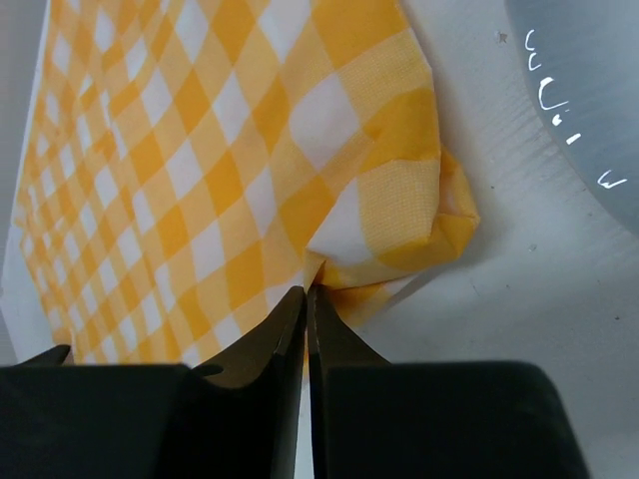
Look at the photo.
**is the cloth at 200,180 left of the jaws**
yep

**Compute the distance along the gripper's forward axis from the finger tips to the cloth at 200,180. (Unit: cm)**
8.0 cm

